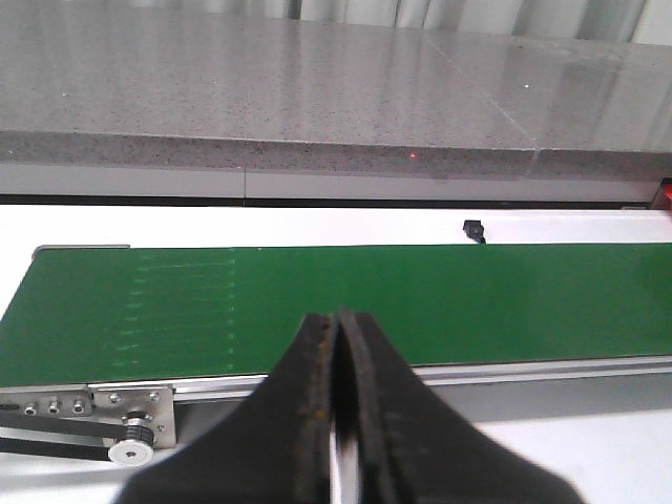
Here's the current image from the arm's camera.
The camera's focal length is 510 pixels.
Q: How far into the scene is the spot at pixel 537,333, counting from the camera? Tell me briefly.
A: About 418mm from the camera.
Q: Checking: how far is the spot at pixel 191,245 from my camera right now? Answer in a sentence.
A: The camera is 588mm from the spot at pixel 191,245.
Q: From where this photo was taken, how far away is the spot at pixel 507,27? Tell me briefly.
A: 1253mm from the camera.
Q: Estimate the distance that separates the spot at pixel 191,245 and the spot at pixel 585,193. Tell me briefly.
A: Straight line: 541mm.
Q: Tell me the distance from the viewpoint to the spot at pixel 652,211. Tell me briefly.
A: Approximately 742mm.
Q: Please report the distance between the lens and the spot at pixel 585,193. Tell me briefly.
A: Roughly 733mm from the viewpoint.
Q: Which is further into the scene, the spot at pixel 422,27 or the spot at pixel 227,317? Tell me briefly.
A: The spot at pixel 422,27.
